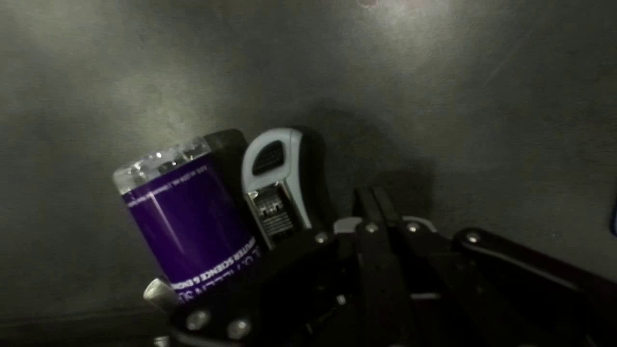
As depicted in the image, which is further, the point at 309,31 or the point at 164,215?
the point at 309,31

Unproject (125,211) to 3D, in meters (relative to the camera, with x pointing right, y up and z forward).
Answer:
(-0.110, -0.023, 0.211)

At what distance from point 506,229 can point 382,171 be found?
0.251ft

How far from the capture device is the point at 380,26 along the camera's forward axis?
0.595ft

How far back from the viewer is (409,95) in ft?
0.613

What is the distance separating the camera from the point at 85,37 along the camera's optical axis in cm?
19.2

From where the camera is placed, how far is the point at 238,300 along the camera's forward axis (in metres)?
0.090

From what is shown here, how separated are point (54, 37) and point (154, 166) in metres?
0.105

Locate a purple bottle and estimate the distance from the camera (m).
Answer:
[187,217], 0.160 m

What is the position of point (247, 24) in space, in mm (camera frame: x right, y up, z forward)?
(-32, 78, 186)

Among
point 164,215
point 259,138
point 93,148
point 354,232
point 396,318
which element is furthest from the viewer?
point 93,148

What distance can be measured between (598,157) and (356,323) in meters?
0.179

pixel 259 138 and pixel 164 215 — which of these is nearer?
pixel 164 215

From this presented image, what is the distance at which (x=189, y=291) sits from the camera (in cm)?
16.2

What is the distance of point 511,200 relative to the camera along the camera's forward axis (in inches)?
7.63

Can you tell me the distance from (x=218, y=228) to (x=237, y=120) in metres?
0.063

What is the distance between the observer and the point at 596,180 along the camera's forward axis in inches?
7.41

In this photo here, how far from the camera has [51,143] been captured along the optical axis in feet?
0.675
